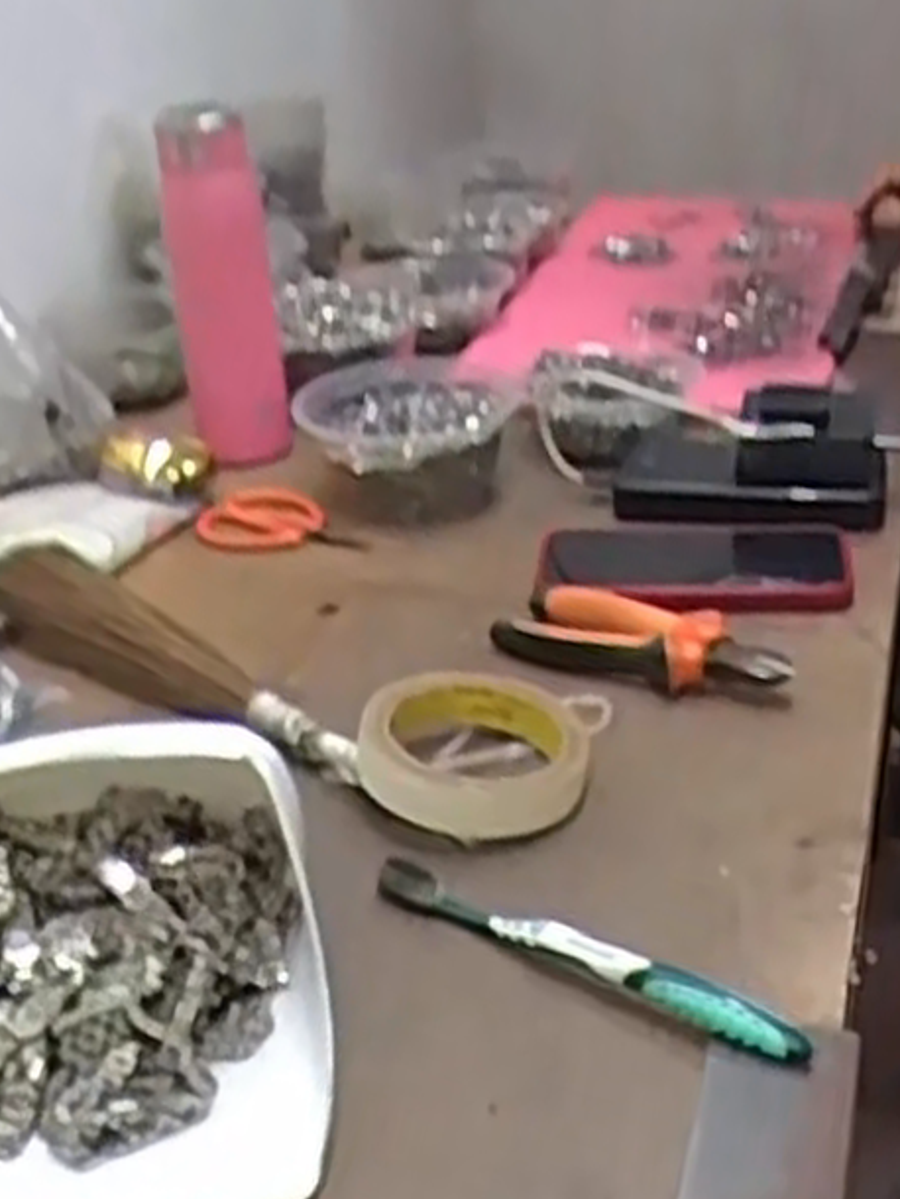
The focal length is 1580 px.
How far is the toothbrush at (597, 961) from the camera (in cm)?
57.2
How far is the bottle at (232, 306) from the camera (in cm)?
100.2
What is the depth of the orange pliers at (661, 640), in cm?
76.7
